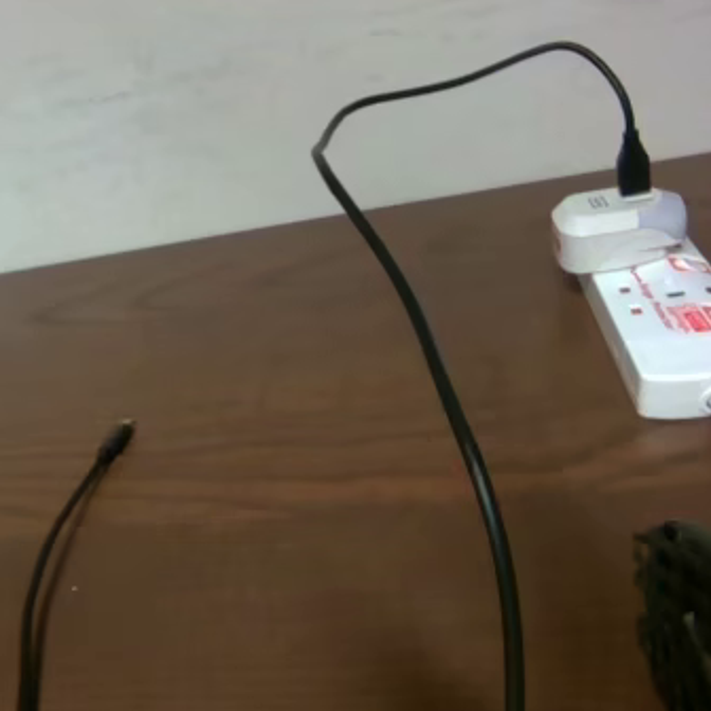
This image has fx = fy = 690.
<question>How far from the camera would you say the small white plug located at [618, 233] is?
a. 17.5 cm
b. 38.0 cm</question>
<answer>b.</answer>
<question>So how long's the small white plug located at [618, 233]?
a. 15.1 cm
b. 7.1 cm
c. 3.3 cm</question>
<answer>b.</answer>
